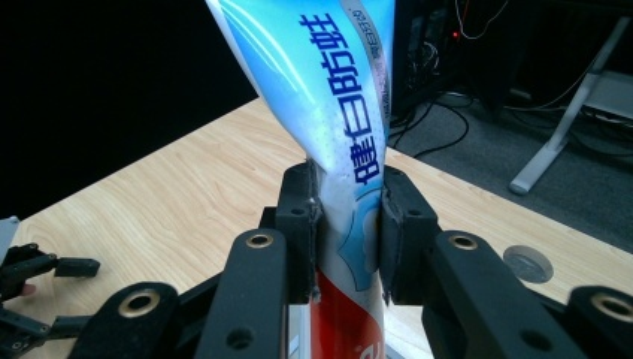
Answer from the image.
**In this image, which is closer: the surface at <572, 187> or the surface at <287, 114>?**
the surface at <287, 114>

**the depth at the surface at <420, 258>? In millimetres, please.**
about 77 millimetres

**Give me the range from the camera to the toothpaste tube seen at <329, 112>. In millimetres, please.**
about 79 millimetres

**The surface at <447, 74> closer than the surface at <608, 23>? Answer yes or no.**
no

